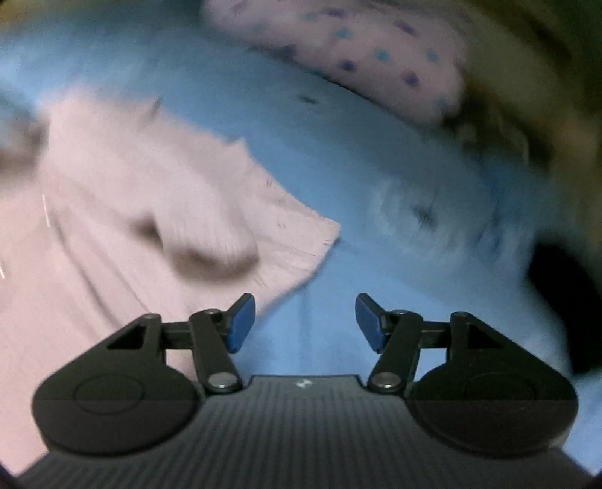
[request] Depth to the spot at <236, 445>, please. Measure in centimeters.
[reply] 3.7 cm
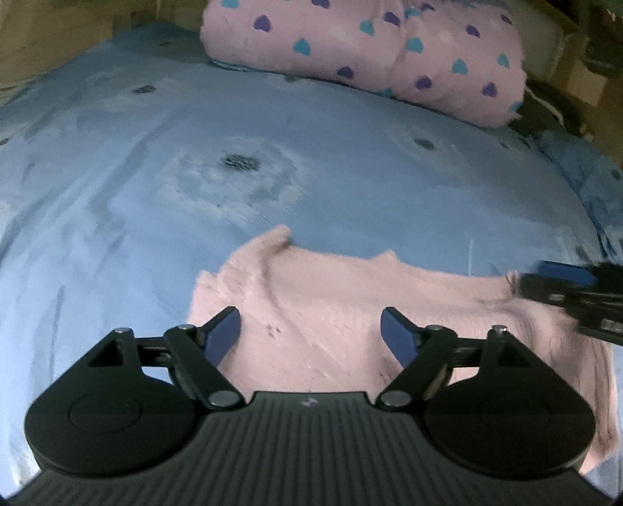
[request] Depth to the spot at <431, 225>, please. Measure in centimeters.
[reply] 31.4 cm
